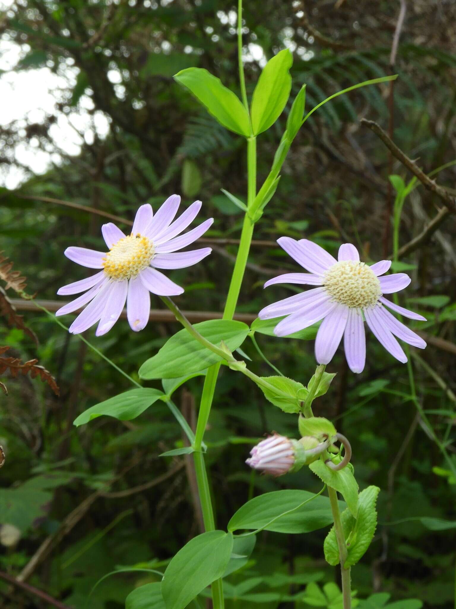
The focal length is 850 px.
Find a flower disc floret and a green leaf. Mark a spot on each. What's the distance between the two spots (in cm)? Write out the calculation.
Flower disc floret: at (352, 284), depth ≈ 20.2 cm
Green leaf: at (277, 510), depth ≈ 22.1 cm
Gap across the image ≈ 6.1 cm
Depth gap = 22.1 - 20.2 = 1.9 cm
Straight-line distance = sqrt(gap across the image^2 + depth gap^2) = sqrt(6.1^2 + 1.9^2) = 6.4 cm
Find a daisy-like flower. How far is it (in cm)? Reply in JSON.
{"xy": [342, 302], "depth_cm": 20.2}
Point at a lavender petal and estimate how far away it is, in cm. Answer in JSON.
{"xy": [355, 341], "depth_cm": 19.3}
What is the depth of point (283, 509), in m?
0.22
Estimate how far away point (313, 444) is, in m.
0.18
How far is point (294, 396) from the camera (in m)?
0.20
